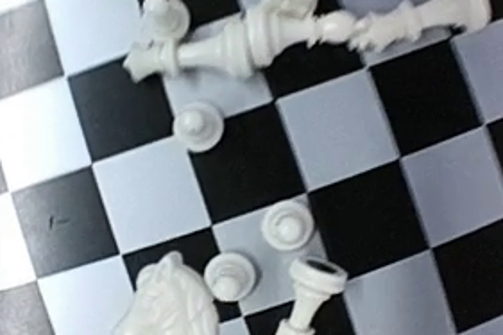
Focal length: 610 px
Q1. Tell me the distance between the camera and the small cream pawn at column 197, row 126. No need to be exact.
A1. 19 cm

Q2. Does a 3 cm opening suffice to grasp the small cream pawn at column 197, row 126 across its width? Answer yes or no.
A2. yes

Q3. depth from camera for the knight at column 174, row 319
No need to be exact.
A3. 9 cm

